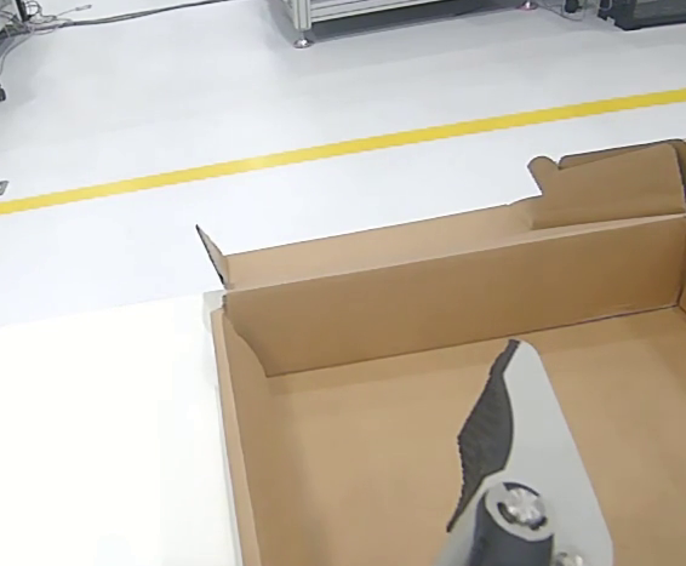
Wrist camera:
Q: quick check: pixel (67, 116) or pixel (255, 12) closer to cam?
A: Pixel (67, 116)
Q: Let me know the depth of pixel (72, 215). In m, please.
A: Around 1.89 m
Q: Estimate how far pixel (255, 12) lies from pixel (383, 59) in the physical scene. In m, please.
A: Around 1.13 m
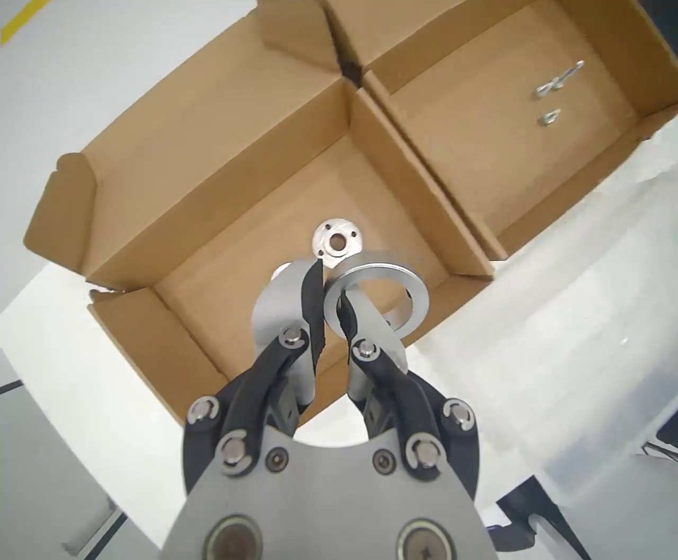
Q: Let me know the depth of pixel (313, 542). In m, please.
A: Around 0.04 m
Q: Estimate how far pixel (81, 400) lies from pixel (106, 87) in the physical scene. In m, please.
A: Around 0.46 m
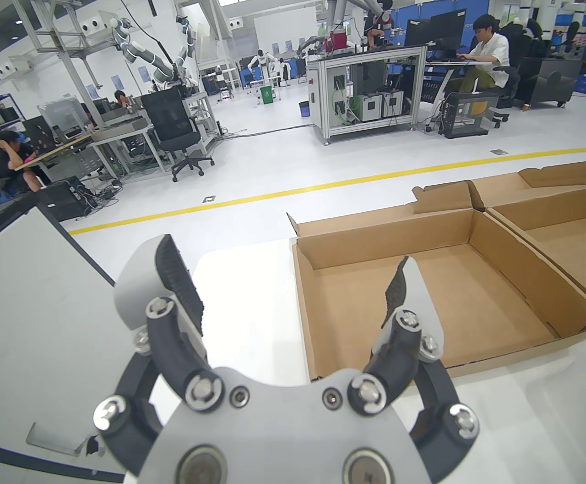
Q: Let me know the depth of pixel (244, 75). In m, please.
A: Around 5.81 m
Q: Estimate how far pixel (168, 138) lies from pixel (74, 445) in the physical scene. In m, please.
A: Around 3.26 m
